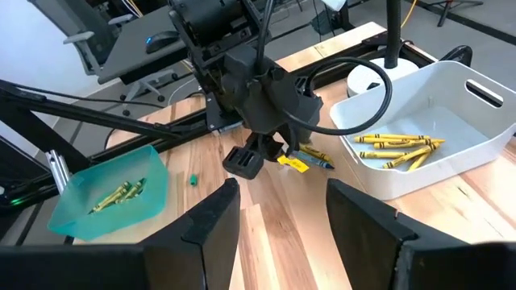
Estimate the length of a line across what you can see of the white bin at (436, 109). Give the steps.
Real span ≈ 15.5 cm
Edges: (412, 73), (451, 175)
Span in the image = √((451 - 412)² + (175 - 73)²) = 109 px
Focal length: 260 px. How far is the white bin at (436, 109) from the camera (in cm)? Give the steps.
Distance = focal length · real span / span in the image = 260 · 15.5 / 109 = 37.0 cm
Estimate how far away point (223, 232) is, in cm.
7.2
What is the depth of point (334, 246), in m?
0.328
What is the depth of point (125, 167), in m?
0.525
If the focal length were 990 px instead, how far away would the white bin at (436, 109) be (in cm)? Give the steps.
Distance = focal length · real span / span in the image = 990 · 15.5 / 109 = 140.8 cm
